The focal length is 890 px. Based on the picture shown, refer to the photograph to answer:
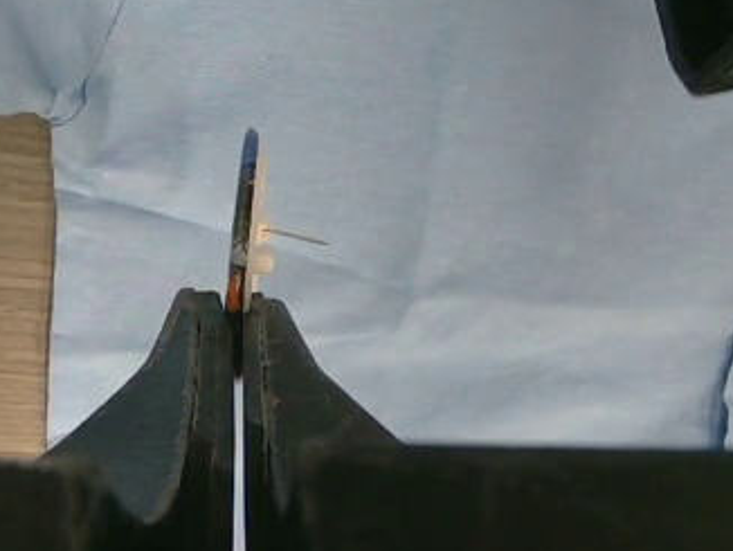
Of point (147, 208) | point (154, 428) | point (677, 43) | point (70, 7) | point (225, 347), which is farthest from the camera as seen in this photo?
point (147, 208)

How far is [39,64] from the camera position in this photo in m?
0.192

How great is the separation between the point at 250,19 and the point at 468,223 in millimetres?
82

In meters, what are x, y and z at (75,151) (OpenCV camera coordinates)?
(-0.069, -0.029, 0.201)

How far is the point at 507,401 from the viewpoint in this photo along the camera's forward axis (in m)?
0.267

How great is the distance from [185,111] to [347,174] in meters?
0.045

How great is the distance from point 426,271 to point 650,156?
7.3 centimetres

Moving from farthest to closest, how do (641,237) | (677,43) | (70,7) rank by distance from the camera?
(641,237), (70,7), (677,43)

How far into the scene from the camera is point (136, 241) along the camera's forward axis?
21.3cm

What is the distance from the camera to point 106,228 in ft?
0.687

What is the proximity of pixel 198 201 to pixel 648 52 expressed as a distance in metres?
0.129

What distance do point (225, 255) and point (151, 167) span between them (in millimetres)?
30

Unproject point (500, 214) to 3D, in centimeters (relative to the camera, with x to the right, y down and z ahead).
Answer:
(3.6, -1.7, 24.7)

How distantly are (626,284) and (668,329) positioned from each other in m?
0.023

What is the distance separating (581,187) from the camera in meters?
0.253

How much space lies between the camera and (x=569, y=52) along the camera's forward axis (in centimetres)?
23.9

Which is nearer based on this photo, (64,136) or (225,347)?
(225,347)

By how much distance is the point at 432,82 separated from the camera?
228mm

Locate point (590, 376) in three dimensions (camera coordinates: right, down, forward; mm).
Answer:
(65, 29, 275)

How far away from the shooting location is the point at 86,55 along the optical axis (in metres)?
0.195

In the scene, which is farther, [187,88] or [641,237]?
[641,237]

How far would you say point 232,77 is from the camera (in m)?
0.209

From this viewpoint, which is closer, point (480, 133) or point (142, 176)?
point (142, 176)
